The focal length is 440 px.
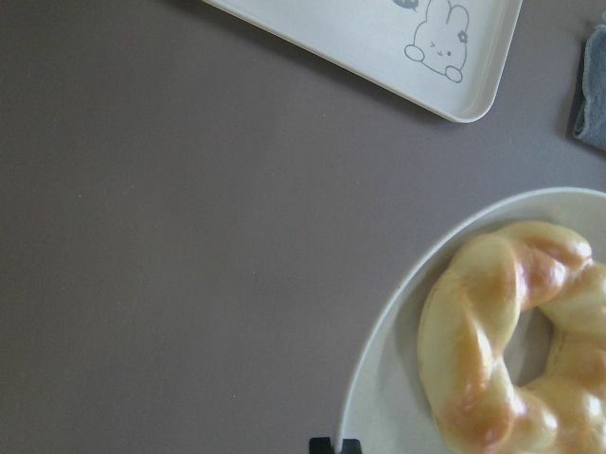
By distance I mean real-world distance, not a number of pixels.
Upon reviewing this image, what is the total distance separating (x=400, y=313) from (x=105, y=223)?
20.5 cm

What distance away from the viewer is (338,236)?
1.133 feet

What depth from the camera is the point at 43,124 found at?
0.891 feet

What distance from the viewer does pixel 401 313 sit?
0.175 metres

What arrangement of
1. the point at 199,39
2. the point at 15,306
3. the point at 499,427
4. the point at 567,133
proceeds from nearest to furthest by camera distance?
the point at 499,427 → the point at 15,306 → the point at 199,39 → the point at 567,133

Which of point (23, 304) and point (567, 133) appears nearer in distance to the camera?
point (23, 304)

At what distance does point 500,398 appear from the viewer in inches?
6.03

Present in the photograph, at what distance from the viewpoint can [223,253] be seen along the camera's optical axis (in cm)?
31.5

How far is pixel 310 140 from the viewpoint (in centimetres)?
33.3

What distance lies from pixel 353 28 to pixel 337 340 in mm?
244

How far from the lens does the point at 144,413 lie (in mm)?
301

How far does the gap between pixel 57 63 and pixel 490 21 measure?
13.59 inches

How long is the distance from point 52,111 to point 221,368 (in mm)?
204

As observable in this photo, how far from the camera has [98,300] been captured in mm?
287

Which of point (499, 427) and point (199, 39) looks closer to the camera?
point (499, 427)

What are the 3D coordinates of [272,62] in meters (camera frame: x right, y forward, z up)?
(-0.023, 0.320, 0.121)

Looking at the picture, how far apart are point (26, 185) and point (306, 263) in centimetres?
19.3

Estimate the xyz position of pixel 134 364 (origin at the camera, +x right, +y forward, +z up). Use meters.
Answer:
(-0.114, 0.297, -0.091)

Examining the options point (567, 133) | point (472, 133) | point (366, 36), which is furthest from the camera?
point (567, 133)

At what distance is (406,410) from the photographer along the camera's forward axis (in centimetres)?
17.6

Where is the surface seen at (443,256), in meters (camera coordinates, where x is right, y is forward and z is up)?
(0.056, 0.175, -0.011)

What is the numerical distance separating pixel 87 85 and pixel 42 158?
5.4cm

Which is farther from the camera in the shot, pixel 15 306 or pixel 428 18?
pixel 428 18
